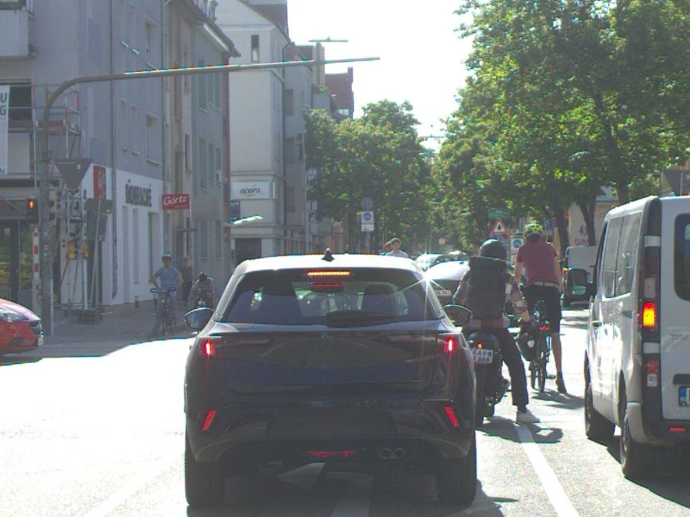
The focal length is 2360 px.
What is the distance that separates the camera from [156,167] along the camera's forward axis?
6586cm

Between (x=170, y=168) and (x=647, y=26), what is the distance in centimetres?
1476

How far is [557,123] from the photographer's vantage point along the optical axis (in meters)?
68.3

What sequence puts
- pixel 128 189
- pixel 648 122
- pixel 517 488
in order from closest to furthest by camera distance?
1. pixel 517 488
2. pixel 128 189
3. pixel 648 122

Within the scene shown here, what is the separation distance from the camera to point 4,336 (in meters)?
36.5

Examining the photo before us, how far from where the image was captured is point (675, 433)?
15.3 meters

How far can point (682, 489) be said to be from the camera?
15.4 metres

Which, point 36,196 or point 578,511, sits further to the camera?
point 36,196

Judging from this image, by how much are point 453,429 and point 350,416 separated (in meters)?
0.63

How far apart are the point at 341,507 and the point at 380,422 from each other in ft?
2.36

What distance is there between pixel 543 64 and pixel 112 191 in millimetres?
13279

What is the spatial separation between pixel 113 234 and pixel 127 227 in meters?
4.14

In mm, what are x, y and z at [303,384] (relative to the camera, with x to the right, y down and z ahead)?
(-242, 729, 13739)

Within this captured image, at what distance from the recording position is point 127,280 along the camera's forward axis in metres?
61.1

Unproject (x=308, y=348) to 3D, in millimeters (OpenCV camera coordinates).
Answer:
(-212, 522, 13777)

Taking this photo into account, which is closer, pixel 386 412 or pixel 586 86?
pixel 386 412

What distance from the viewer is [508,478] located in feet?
52.9

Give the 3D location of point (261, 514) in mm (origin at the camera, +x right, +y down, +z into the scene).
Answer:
(-491, 1496, 13864)

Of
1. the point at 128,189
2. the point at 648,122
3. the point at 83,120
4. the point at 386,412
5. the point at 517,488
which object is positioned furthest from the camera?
the point at 648,122

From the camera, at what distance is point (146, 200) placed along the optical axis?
6445cm

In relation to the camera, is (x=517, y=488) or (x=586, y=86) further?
(x=586, y=86)

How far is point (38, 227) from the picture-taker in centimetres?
5691

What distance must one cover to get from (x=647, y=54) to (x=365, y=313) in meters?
48.5
